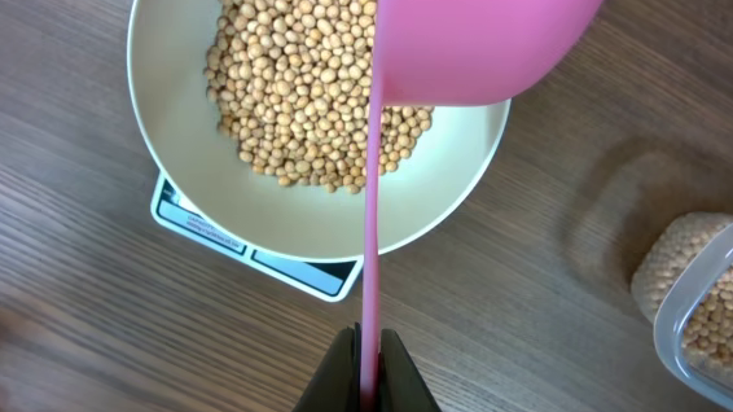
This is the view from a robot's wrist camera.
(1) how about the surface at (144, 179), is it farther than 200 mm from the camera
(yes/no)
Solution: yes
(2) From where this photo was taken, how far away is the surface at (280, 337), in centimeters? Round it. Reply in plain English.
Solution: The depth of the surface at (280, 337) is 34 cm.
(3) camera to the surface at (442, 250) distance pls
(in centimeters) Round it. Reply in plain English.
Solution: In camera coordinates, the surface at (442, 250) has a depth of 31 cm.
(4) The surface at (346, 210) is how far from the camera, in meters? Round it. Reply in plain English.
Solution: The camera sees the surface at (346, 210) at a depth of 0.24 m.
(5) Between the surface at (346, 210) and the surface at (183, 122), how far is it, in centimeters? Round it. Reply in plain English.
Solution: Measured in 3D, the distance from the surface at (183, 122) to the surface at (346, 210) is 10 cm.
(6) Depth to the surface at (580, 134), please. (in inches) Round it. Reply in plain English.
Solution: From the viewpoint of this photo, the surface at (580, 134) is 11 in away.
